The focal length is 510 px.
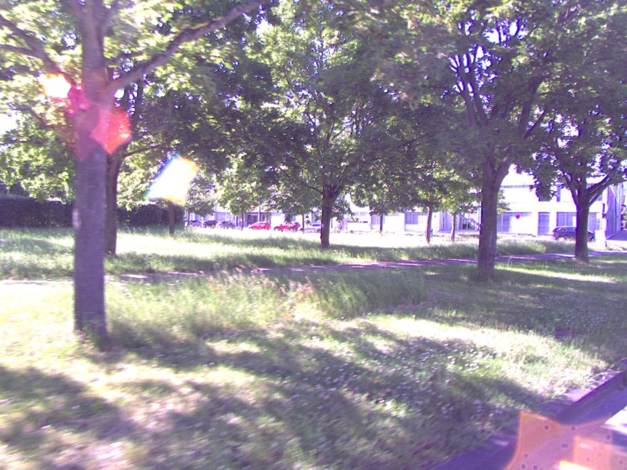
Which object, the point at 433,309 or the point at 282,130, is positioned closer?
the point at 433,309

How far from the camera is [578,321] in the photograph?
7.65 metres

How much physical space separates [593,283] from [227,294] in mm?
8604

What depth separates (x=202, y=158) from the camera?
13564 mm

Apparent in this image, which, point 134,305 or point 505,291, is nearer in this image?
point 134,305

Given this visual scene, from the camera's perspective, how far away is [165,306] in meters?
6.33

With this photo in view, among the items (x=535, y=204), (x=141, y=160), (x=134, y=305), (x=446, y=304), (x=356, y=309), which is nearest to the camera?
(x=134, y=305)

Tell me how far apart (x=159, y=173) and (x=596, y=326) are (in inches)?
864

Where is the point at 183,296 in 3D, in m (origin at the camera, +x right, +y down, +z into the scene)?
(-1.72, 0.77, 6.61)

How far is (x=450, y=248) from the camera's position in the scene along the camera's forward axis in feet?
76.4

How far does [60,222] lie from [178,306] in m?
29.0

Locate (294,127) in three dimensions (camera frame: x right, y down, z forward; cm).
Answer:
(-57, -293, 1465)

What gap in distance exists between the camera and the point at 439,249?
22.7 meters

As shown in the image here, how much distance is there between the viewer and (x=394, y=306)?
322 inches

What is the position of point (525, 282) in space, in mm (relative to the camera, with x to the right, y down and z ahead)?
(4613, 1002, 12136)

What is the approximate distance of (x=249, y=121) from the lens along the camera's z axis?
14.3 meters

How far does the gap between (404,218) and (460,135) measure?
7160 centimetres

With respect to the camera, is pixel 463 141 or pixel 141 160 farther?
pixel 141 160

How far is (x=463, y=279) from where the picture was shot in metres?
12.5

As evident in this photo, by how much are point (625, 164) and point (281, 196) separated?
11.4 metres

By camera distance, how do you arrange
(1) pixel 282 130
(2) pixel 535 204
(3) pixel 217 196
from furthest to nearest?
1. (2) pixel 535 204
2. (3) pixel 217 196
3. (1) pixel 282 130

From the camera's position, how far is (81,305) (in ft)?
17.5

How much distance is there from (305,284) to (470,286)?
4.09 meters
